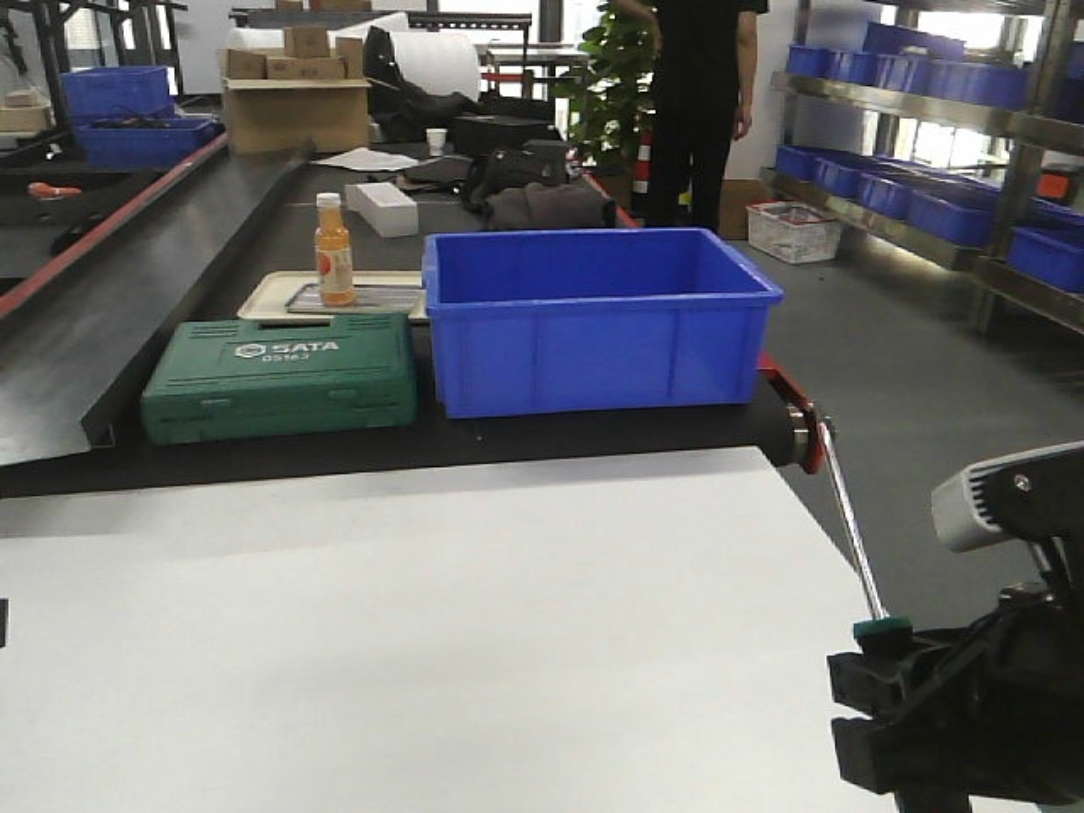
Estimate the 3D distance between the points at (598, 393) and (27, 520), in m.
0.73
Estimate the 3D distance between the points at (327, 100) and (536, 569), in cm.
246.3
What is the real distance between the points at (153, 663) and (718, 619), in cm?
55.7
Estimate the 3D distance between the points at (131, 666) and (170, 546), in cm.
20.5
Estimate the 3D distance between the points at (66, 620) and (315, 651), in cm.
27.0
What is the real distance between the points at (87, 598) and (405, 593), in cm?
33.5
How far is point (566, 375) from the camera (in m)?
1.14
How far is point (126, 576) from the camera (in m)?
0.91
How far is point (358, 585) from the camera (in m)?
0.90
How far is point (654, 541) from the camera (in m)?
0.97
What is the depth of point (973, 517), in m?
0.26
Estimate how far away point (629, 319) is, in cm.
110.6
